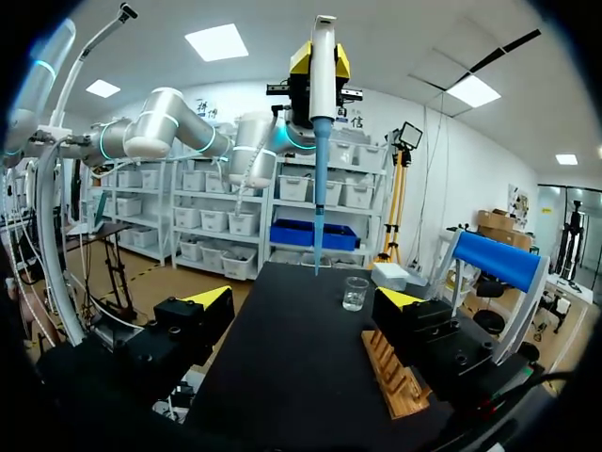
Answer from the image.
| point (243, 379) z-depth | 24 centimetres |
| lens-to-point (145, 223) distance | 197 centimetres |
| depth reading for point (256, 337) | 36 centimetres |
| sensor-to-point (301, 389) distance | 24 centimetres |
